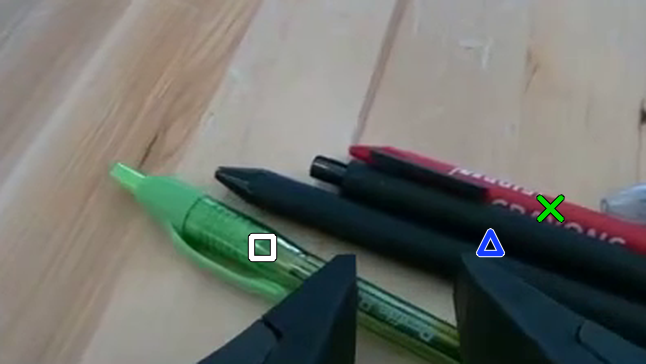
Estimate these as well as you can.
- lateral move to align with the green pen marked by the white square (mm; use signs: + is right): -32
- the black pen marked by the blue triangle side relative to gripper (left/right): right
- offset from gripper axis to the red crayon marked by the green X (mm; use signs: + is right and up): [33, 10]
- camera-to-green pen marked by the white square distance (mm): 117
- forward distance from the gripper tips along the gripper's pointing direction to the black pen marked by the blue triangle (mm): 12
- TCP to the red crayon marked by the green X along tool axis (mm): 15
